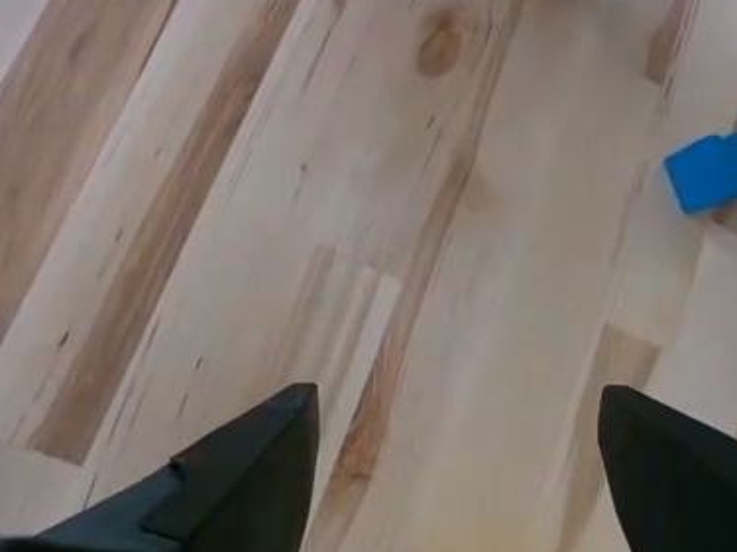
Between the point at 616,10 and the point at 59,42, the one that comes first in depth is the point at 59,42.
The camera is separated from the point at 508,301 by 276 millimeters.
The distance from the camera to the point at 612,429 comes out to 98 millimeters.
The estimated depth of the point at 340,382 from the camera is 258 millimeters.
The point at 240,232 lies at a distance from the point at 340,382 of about 73 millimeters.
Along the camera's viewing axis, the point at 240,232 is 262 millimeters out.
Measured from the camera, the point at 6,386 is 237 millimeters away.
